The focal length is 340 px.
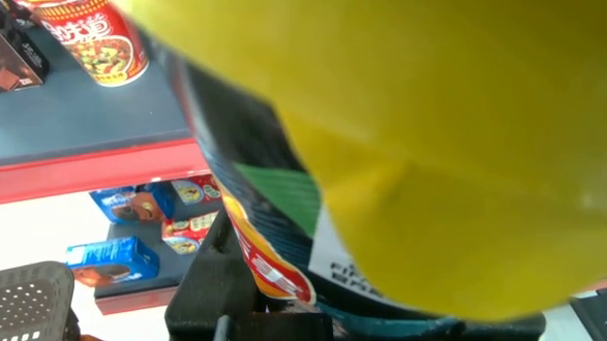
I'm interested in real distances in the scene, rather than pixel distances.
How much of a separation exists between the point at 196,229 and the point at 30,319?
0.867 feet

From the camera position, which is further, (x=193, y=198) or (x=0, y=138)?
(x=193, y=198)

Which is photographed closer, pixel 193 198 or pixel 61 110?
pixel 61 110

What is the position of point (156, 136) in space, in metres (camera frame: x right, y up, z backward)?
(-0.137, 0.031, -0.313)

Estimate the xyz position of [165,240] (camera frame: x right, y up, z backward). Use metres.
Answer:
(-0.225, -0.114, -0.552)

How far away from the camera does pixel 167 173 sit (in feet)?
1.042

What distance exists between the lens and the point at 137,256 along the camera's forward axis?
0.529 meters

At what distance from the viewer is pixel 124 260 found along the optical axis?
0.518m

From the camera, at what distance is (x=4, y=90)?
1.186 feet

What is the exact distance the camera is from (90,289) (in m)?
0.582

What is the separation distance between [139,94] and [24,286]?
201 mm

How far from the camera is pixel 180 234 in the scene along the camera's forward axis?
0.551 m

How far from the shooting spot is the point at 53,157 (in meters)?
0.307

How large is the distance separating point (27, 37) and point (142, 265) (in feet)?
1.144

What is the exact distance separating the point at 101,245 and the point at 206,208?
0.575 ft

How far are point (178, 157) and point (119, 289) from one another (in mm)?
381

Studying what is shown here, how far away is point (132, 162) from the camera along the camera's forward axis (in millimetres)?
312

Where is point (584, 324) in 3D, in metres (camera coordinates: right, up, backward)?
(0.250, -0.137, -0.295)

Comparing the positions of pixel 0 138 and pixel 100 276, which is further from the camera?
pixel 100 276

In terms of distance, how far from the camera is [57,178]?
1.020 ft

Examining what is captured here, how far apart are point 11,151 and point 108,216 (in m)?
0.337
